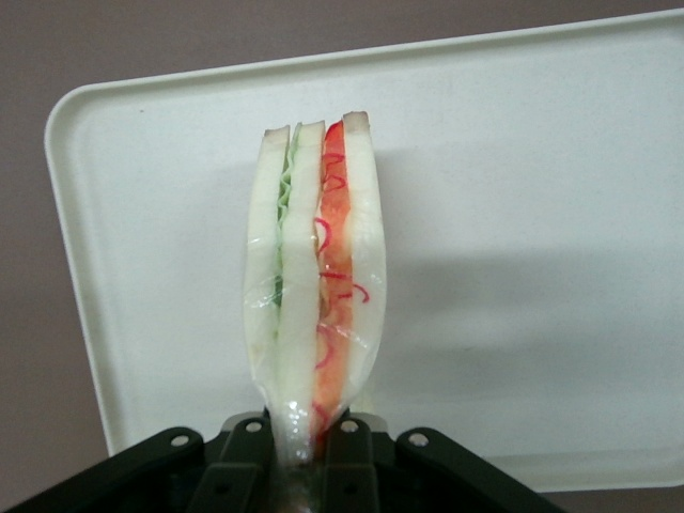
**Can you tell how far point (289,273) is from the camera? No need to be exact.**
0.13 meters.

**Can you tell me which is farther away, the tray at (556,192) or point (105,465)?**
The tray at (556,192).

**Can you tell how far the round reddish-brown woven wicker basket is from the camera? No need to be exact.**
I can't see the round reddish-brown woven wicker basket here.

**Need the closer of point (330,479) and the sandwich to the camera.**
Point (330,479).

